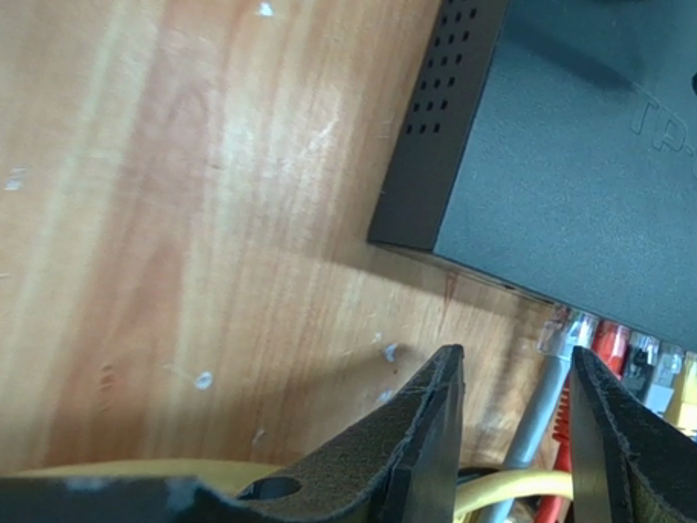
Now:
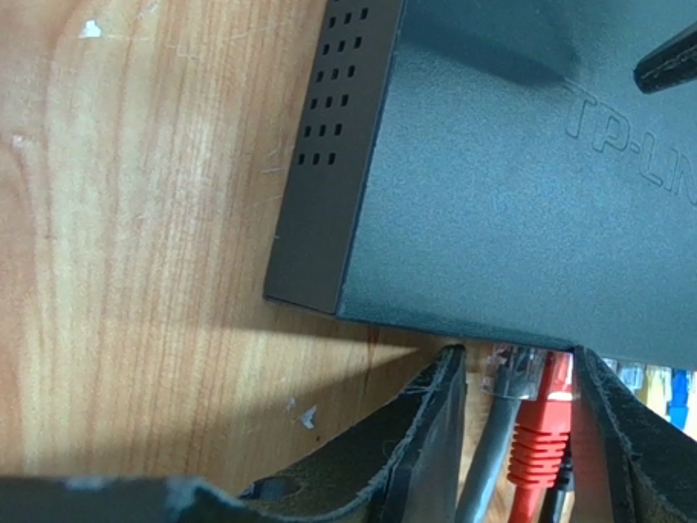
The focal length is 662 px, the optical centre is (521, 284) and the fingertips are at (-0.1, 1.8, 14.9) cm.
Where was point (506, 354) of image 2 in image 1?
[562, 320]
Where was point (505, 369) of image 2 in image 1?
[560, 333]
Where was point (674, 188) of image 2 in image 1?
out of view
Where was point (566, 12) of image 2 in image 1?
[637, 27]
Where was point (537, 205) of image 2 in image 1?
[600, 189]
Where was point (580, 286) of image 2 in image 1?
[632, 268]
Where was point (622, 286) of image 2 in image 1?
[669, 274]
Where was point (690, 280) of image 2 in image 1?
out of view
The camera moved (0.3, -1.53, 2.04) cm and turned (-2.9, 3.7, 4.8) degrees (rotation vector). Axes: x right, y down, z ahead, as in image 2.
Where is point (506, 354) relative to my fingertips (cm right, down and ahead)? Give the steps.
In image 1: (562, 320)
Lens distortion: small
Without the rotation = (562, 320) rotated by (2.9, -3.7, -4.8) degrees = (521, 285)
Parallax in y = 285 - 354 = -69 px
Pixels from centre = 285 - 284 = 1 px
Depth = (focal length * move down - pixels from centre * move ahead) / parallax = (662 * (-1.53) - 1 * 2.04) / (-69) = (-1012.86 - 2.04) / (-69) = -1014.9 / (-69) = 14.7 cm
Right of the camera = (x - centre x) * depth / focal length = (506 - 521) * 14.7 / 662 = -0.3 cm
Down from the camera = (y - centre y) * depth / focal length = (354 - 284) * 14.7 / 662 = 1.6 cm
From the fingertips = (right, down, depth) - fingertips = (-0.3, 1.6, 14.7) - (-0.1, 1.8, 14.9) = (-0.2, -0.2, -0.2) cm
If I closed now, would that point be between the fingertips? yes
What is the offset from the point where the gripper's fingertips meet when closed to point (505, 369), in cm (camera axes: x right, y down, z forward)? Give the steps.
In image 1: (560, 333)
Lens distortion: small
Without the rotation = (560, 333) rotated by (2.9, -3.7, -4.8) degrees = (520, 298)
Parallax in y = 298 - 369 = -71 px
Pixels from centre = 298 - 284 = 14 px
Depth = (focal length * move down - pixels from centre * move ahead) / parallax = (662 * (-1.53) - 14 * 2.04) / (-71) = (-1012.86 - 28.56) / (-71) = -1041.42 / (-71) = 14.7 cm
Right of the camera = (x - centre x) * depth / focal length = (505 - 521) * 14.7 / 662 = -0.4 cm
Down from the camera = (y - centre y) * depth / focal length = (369 - 284) * 14.7 / 662 = 1.9 cm
From the fingertips = (right, down, depth) - fingertips = (-0.4, 1.9, 14.7) - (-0.1, 1.8, 14.9) = (-0.3, 0.1, -0.2) cm
If I closed now, would that point be between the fingertips? yes
